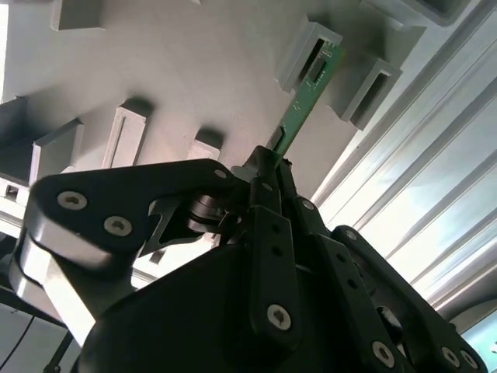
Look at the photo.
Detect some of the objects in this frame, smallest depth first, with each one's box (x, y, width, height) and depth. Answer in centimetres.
- gray plastic slot holder: [275, 17, 67, 75]; 15.7 cm
- gray plastic slot holder: [328, 53, 73, 78]; 16.0 cm
- gray plastic slot holder: [30, 119, 54, 67]; 18.0 cm
- gray plastic slot holder: [102, 100, 49, 69]; 18.8 cm

